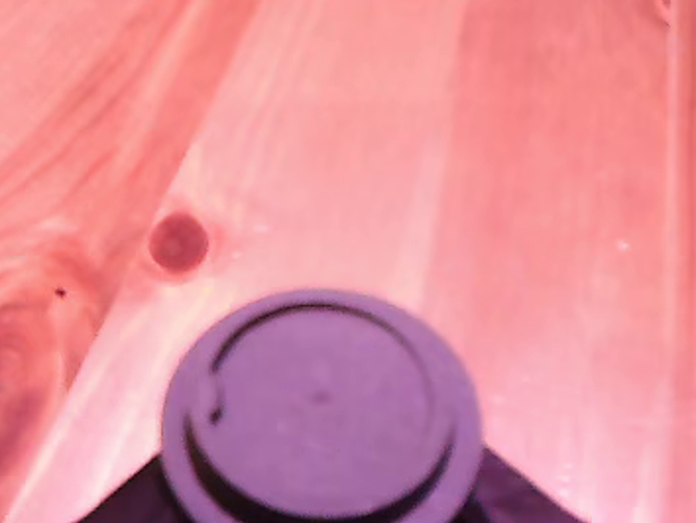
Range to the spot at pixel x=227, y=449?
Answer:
About 9.3 centimeters from the camera.
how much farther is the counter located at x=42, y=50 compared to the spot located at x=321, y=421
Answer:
9.7 centimeters more distance.
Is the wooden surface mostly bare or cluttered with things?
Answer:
Mostly bare
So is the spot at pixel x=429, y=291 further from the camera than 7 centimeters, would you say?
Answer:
yes
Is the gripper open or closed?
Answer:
It can't be told from this view, because the round purple-grey thing hides the space between the dark parts at the bottom.
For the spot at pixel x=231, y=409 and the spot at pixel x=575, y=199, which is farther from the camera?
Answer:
My answer is the spot at pixel x=575, y=199.
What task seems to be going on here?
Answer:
Not clear from this view
